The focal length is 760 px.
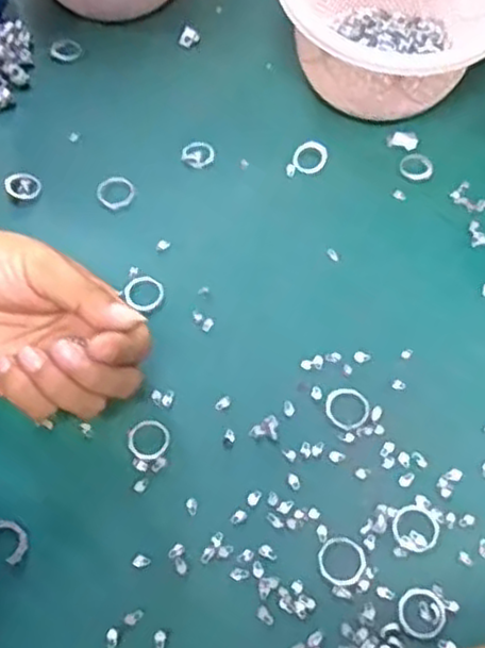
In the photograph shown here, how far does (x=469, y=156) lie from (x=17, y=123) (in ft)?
1.029

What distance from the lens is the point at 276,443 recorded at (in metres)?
0.419

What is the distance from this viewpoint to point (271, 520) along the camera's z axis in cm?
39.8

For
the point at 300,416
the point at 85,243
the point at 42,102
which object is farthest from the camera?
the point at 42,102

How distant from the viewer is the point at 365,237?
490mm

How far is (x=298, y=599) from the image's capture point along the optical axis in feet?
1.242

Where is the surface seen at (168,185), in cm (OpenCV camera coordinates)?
(-4.9, -9.2, 50.9)

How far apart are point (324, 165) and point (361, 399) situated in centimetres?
17.1

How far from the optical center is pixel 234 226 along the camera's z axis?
49.6 centimetres

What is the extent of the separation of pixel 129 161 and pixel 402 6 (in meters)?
0.233

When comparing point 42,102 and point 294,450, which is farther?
point 42,102

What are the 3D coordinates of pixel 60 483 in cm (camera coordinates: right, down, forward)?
(-9.9, 8.6, 40.8)

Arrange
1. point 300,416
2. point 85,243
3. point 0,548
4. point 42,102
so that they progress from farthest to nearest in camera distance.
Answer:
point 42,102 > point 85,243 > point 300,416 > point 0,548

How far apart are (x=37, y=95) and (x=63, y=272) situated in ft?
0.764

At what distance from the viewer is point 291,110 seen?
54.1 cm

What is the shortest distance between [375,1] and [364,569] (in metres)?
0.404

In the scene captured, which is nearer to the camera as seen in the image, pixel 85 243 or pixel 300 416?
pixel 300 416

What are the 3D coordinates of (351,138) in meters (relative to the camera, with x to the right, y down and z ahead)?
(0.075, -0.128, 0.528)

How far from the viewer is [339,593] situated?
379 mm

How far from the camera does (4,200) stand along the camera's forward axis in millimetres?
500

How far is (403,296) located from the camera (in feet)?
1.538

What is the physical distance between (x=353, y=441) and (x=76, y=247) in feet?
0.691

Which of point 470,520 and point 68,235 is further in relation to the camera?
point 68,235
